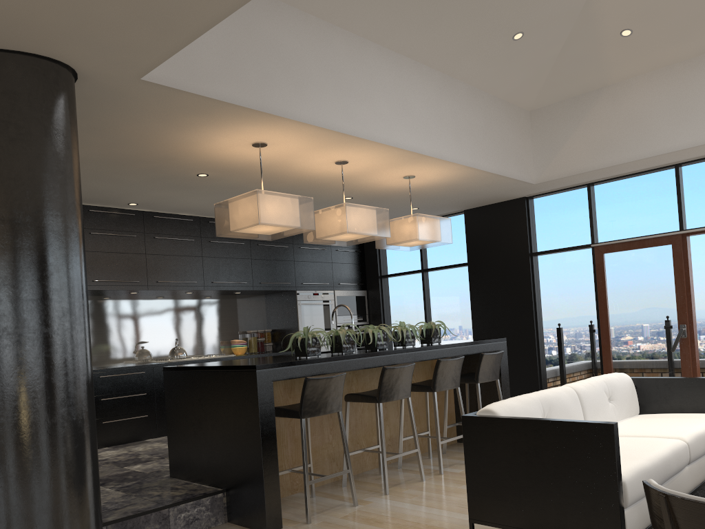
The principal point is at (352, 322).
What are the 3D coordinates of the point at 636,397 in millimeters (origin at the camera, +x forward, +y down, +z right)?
(4495, 549, 2100)

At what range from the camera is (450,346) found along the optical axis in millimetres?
5399

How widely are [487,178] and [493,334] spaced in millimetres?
2246

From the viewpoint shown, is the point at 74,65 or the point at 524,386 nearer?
the point at 74,65

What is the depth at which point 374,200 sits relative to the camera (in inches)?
277

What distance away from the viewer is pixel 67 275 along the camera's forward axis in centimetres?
311

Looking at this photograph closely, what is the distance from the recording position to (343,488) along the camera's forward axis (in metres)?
4.84

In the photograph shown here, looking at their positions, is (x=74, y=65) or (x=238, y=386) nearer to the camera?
(x=74, y=65)

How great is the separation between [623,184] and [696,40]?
1.63 meters

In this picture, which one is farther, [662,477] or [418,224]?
[418,224]

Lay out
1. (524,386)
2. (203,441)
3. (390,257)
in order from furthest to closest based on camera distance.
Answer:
1. (390,257)
2. (524,386)
3. (203,441)

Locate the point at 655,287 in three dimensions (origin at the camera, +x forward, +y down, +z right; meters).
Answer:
(6.45, -0.37, 3.21)

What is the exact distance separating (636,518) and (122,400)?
5180 millimetres

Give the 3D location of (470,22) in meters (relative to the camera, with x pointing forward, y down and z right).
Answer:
(5.00, -2.47, 0.97)

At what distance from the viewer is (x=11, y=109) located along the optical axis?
2.99 m

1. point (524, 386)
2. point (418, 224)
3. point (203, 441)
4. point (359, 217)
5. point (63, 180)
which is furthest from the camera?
point (524, 386)

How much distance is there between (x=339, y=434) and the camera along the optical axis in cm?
515

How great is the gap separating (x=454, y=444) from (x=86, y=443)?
158 inches

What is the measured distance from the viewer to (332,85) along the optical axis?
4535 mm

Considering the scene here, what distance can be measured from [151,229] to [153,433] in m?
2.25

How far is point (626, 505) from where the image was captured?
2740mm

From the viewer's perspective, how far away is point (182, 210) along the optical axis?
6867 mm

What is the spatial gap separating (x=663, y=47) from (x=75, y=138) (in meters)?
5.14
